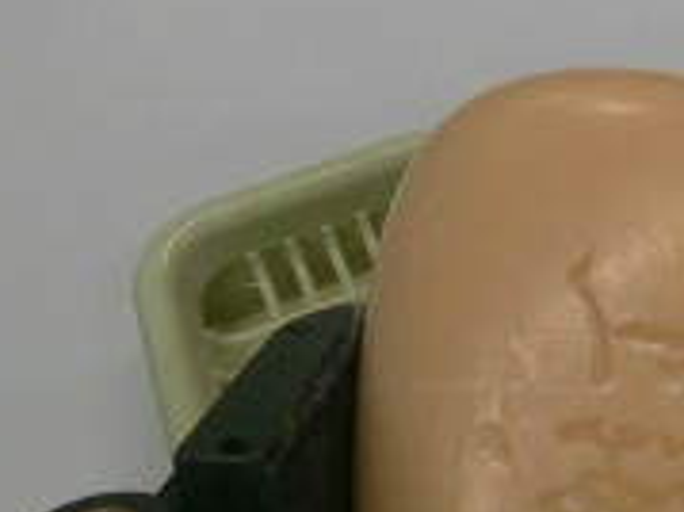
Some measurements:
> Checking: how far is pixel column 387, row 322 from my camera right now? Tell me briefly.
The estimated depth of pixel column 387, row 322 from the camera is 3.1 inches.
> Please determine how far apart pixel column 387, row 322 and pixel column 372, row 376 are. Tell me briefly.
Going straight from pixel column 387, row 322 to pixel column 372, row 376 covers 0.2 inches.
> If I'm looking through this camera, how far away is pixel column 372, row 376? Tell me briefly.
The depth of pixel column 372, row 376 is 3.1 inches.
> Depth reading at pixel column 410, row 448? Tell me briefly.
The distance between the lens and pixel column 410, row 448 is 2.9 inches.
